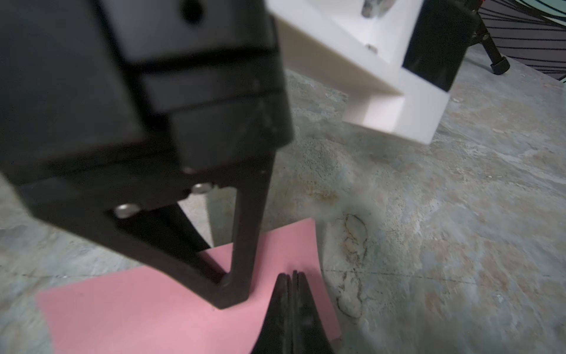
- L/R of the pink paper @ column 137, row 306 w.r.t. gripper: Left.
- up-down alignment to the pink paper @ column 137, row 306, tool frame: Down: 5 millimeters.
